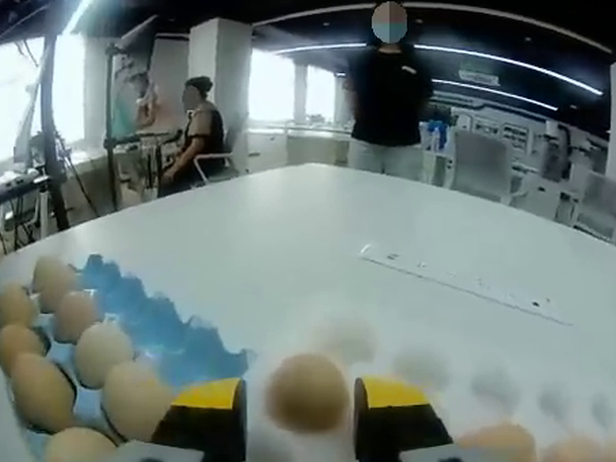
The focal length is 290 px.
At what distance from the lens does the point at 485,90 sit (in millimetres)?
5101

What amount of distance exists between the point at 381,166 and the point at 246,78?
12.539 feet

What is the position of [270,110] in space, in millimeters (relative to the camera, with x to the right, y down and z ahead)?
(-720, -2379, 5263)

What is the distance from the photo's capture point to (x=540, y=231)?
51.3 cm

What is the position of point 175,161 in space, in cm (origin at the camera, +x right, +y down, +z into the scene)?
(-91.8, -49.9, 180.7)

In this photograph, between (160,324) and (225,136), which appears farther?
(225,136)

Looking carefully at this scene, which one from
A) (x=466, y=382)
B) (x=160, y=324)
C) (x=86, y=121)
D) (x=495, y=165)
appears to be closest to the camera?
(x=466, y=382)

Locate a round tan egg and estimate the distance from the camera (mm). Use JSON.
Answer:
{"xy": [307, 390], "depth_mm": 117}

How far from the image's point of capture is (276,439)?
0.104 m

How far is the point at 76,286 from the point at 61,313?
4.3cm

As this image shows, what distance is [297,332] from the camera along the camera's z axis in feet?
0.589

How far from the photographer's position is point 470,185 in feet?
5.392

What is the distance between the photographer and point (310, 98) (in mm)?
5644

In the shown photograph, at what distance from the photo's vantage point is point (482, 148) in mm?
1482

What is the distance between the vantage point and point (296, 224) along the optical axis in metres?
0.443

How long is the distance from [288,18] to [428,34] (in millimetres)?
2179

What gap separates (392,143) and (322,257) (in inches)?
36.95

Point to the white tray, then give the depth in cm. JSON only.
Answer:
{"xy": [459, 386], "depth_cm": 13.3}

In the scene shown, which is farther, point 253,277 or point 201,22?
point 201,22

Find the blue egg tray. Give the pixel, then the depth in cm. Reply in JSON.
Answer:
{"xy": [168, 332], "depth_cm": 17.4}
